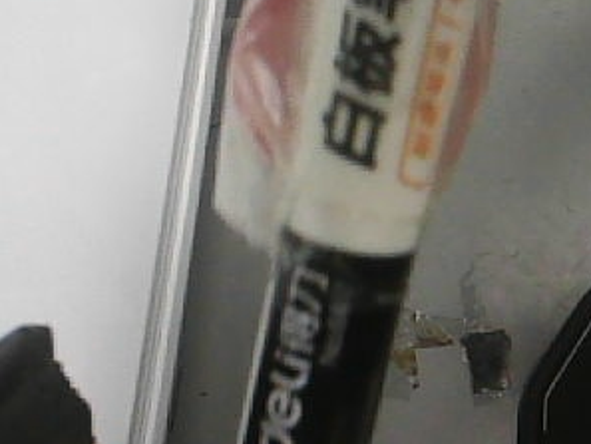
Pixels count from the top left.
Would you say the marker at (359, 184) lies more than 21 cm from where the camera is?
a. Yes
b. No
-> b. No
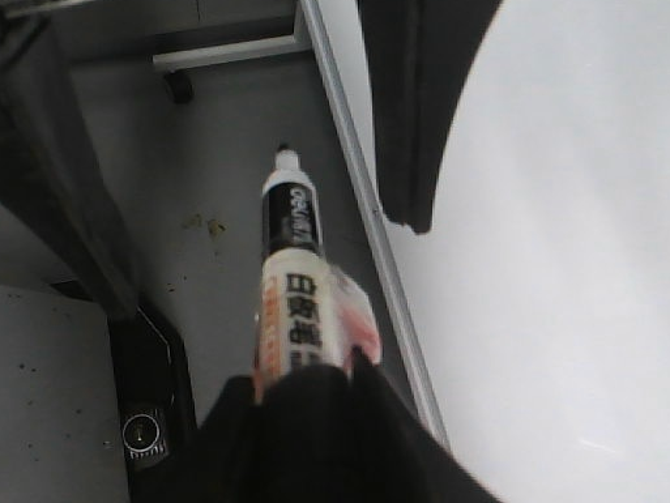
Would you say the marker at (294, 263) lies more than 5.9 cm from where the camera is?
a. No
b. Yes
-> b. Yes
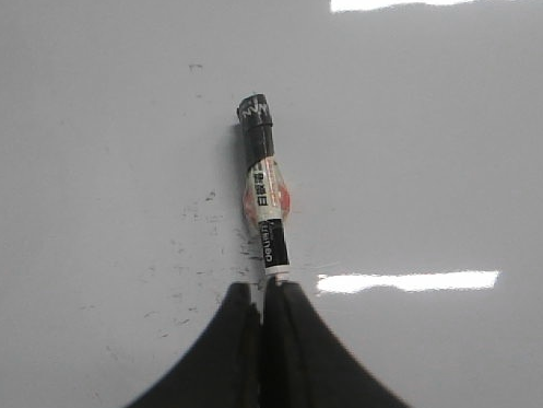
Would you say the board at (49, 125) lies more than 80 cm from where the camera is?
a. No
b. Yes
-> a. No
